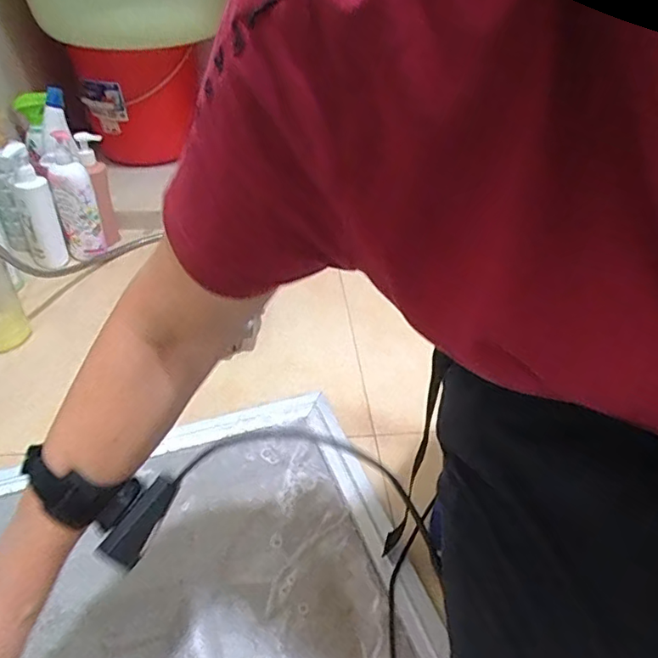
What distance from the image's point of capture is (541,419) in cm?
36.9

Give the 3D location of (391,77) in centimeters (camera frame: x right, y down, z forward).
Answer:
(2.2, -9.0, 19.3)

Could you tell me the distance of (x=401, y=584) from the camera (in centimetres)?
60.7

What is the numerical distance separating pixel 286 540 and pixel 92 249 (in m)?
0.664

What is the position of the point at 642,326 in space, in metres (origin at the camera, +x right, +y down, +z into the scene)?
(0.127, -0.001, 0.229)

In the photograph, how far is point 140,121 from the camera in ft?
3.888

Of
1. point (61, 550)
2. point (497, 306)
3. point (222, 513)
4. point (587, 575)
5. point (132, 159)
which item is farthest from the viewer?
point (132, 159)

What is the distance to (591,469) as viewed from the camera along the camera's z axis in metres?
0.350

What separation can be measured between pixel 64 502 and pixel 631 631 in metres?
0.351

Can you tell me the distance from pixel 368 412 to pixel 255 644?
347 mm

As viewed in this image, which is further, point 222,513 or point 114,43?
point 114,43

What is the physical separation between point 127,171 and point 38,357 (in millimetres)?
514

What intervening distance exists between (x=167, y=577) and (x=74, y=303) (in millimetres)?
550

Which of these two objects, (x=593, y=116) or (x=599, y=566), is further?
(x=599, y=566)

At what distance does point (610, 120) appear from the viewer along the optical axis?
18.7 cm

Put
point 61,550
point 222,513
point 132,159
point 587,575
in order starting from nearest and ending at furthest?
point 587,575
point 61,550
point 222,513
point 132,159

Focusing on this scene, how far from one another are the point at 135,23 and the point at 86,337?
545mm

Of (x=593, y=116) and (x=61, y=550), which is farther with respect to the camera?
(x=61, y=550)

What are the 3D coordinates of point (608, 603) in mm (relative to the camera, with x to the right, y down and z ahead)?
(154, 151, 318)

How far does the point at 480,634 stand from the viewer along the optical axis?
33.3 centimetres

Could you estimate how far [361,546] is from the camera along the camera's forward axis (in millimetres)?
641

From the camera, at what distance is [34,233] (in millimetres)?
977

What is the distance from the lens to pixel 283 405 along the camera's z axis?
0.792m
